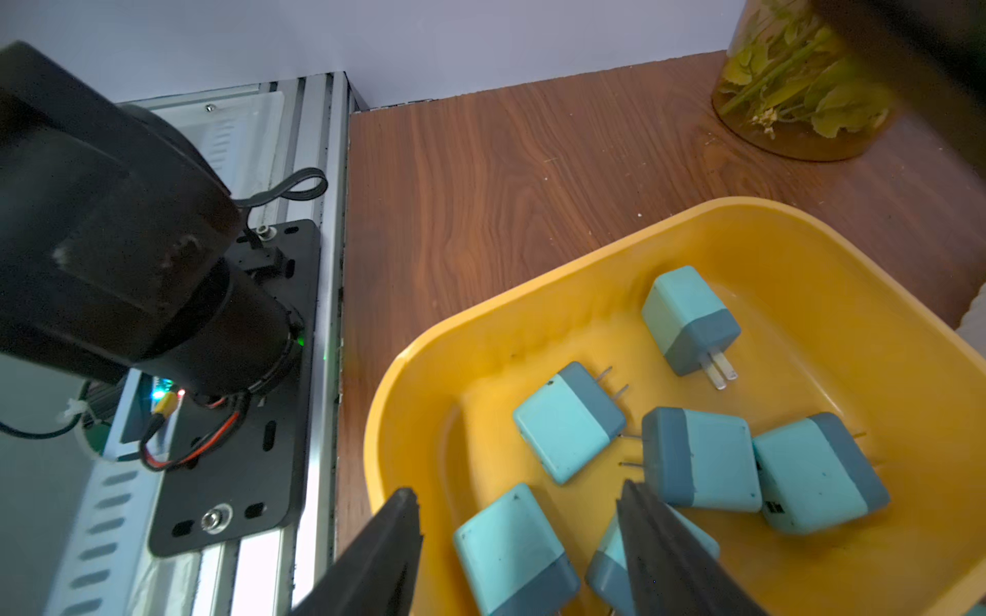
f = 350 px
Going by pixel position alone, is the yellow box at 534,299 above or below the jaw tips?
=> above
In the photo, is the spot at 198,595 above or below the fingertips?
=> below
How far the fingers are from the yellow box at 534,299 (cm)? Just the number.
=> 9.9
